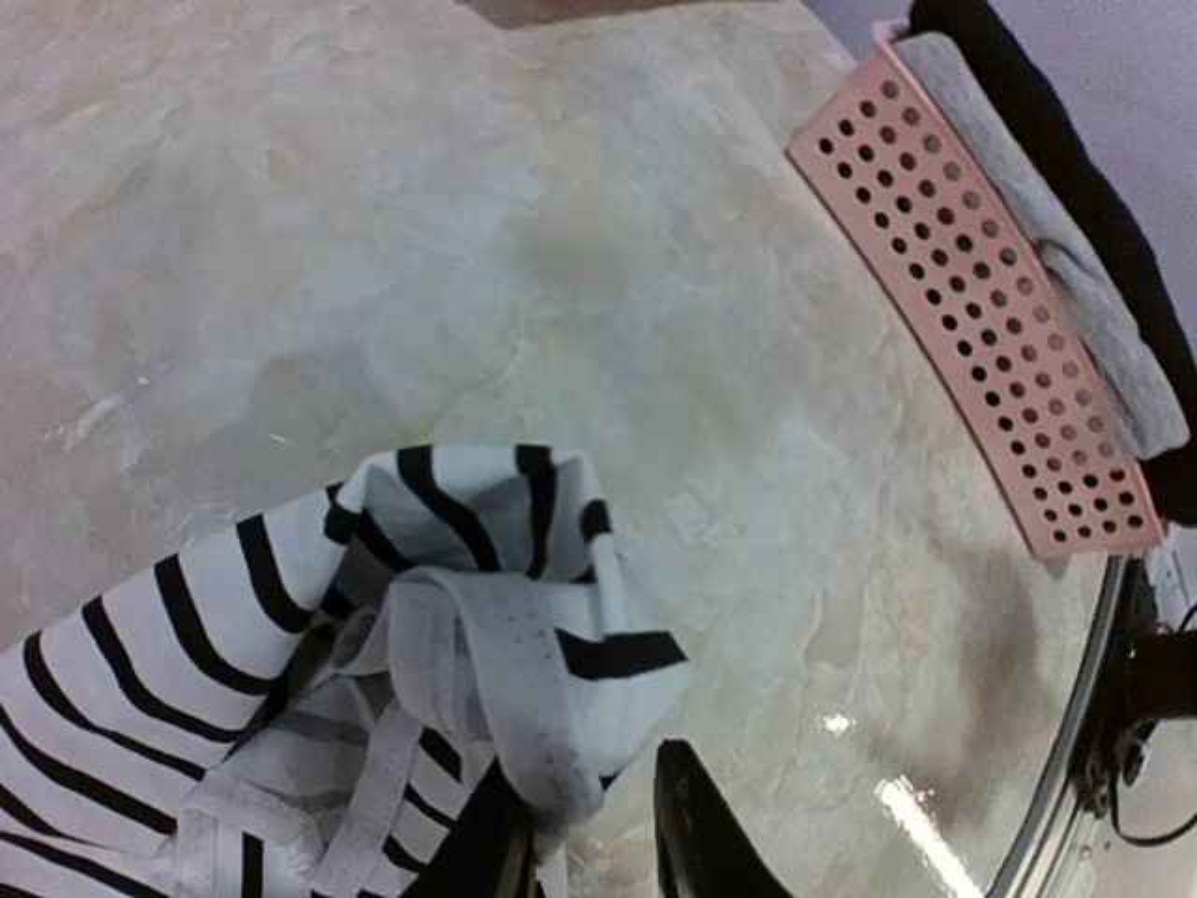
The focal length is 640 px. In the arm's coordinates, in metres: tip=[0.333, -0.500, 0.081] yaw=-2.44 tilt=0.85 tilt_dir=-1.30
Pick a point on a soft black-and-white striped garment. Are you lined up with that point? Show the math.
Soft black-and-white striped garment: at (214, 728)
Spot straight below the gripper: (470, 713)
Gap right in the image ≈ -0.064 m
Gap up in the image ≈ -0.001 m
Image right, in the arm's axes = (cos(yaw), sin(yaw)) = (cos(-2.44), sin(-2.44)) = (-0.764, -0.645)
Image up, in the arm's axes = (-sin(yaw), cos(yaw)) = (0.645, -0.764)
Move = gap right × image right + gap up × image up = -0.064 × (-0.764, -0.645) + (-0.001) × (0.645, -0.764) = (0.048, 0.042) m
Goal = tip + move = (0.333, -0.500) + (0.048, 0.042) = (0.381, -0.458) m
Distance to move = √(0.048² + 0.042²) = 0.064 m
Lined up (within 0.02 m)? 0.064 ≥ 0.02, so no
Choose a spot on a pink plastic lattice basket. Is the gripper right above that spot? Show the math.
Pink plastic lattice basket: at (879, 154)
Spot straight below the gripper: (470, 713)
Gap right in the image ≈ 0.155 m
Gap up in the image ≈ 0.224 m
Image right, in the arm's axes = (cos(yaw), sin(yaw)) = (cos(-2.44), sin(-2.44)) = (-0.764, -0.645)
Image up, in the arm's axes = (-sin(yaw), cos(yaw)) = (0.645, -0.764)
Move = gap right × image right + gap up × image up = 0.155 × (-0.764, -0.645) + 0.224 × (0.645, -0.764) = (0.026, -0.271) m
Goal = tip + move = (0.333, -0.500) + (0.026, -0.271) = (0.359, -0.771) m
Distance to move = √(0.026² + (-0.271)²) = 0.272 m
Lined up (within 0.02 m)? 0.272 ≥ 0.02, so no
